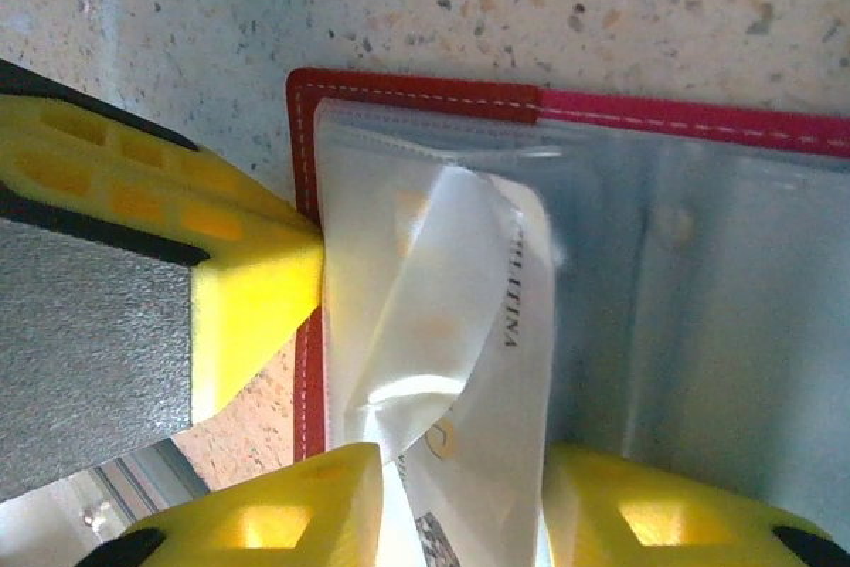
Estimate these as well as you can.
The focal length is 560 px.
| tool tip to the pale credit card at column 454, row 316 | 2.6 centimeters |
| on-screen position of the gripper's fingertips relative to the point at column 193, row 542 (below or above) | above |
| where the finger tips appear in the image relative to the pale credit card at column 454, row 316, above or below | below |
